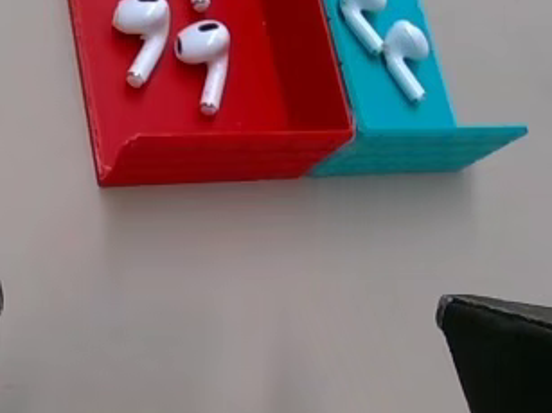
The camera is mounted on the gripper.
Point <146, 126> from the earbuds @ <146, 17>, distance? around 34 millimetres
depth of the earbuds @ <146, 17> around 224 millimetres
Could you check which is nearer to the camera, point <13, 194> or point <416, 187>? point <13, 194>
